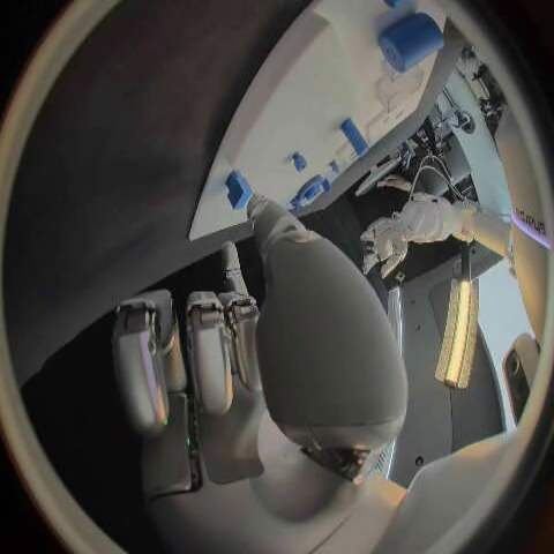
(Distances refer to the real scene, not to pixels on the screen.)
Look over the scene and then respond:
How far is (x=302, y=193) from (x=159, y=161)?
264 millimetres

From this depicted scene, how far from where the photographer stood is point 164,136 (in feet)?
0.23

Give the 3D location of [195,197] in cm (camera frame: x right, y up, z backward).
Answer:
(-7.8, 6.4, -14.0)

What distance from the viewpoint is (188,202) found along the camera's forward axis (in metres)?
0.14

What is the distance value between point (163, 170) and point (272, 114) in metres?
0.09

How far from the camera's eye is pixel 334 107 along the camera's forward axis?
10.6 cm

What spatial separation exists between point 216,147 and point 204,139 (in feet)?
0.05

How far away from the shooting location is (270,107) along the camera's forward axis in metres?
0.08

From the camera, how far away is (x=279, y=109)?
0.09 m

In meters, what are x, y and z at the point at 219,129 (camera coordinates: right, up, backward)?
(-0.039, 0.088, -0.094)

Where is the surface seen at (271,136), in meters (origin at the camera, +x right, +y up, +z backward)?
(-0.001, 0.091, -0.107)

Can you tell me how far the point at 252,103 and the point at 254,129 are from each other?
1.6 centimetres

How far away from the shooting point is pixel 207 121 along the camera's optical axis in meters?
0.08

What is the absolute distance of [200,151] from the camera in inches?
3.91

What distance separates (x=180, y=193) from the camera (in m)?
0.12

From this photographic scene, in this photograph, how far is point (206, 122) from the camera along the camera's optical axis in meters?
0.08

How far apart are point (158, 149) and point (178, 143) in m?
0.01
